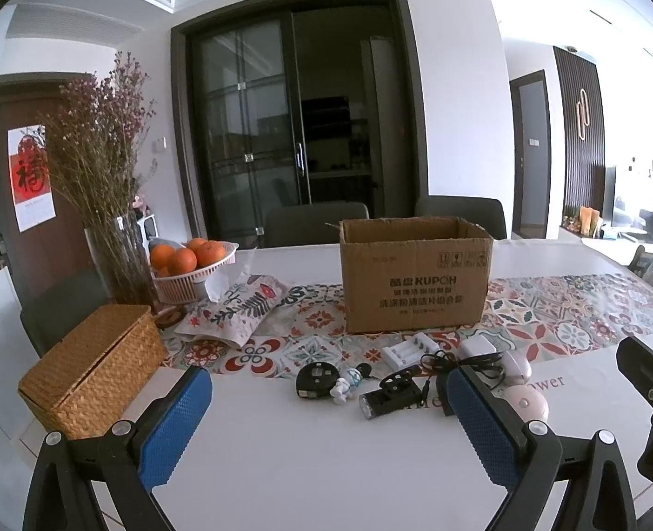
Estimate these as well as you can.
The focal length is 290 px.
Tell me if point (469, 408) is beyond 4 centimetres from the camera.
yes
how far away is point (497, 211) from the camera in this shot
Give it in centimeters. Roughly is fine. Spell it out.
ninety-six centimetres
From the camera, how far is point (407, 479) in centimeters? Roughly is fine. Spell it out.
twenty-one centimetres
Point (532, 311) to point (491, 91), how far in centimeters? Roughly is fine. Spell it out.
one hundred fifty-six centimetres
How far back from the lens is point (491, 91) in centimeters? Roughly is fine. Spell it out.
one hundred twenty-nine centimetres
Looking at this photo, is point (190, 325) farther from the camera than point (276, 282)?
no
